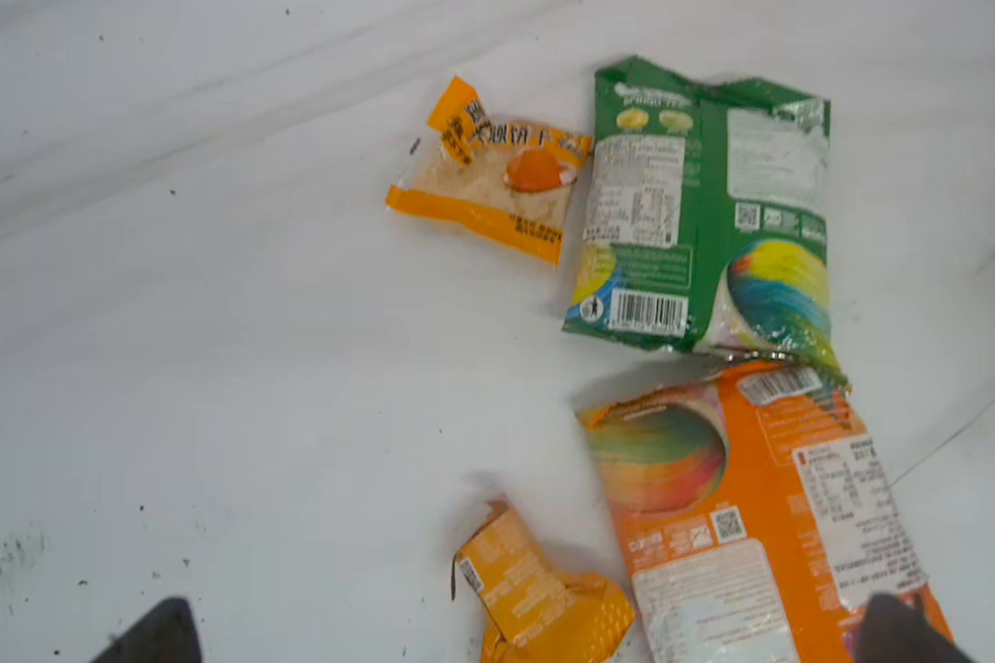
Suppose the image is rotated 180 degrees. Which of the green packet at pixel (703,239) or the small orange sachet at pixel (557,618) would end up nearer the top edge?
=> the small orange sachet
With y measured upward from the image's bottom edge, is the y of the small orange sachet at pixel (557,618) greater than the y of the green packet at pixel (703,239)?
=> no
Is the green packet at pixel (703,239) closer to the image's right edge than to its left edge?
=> yes
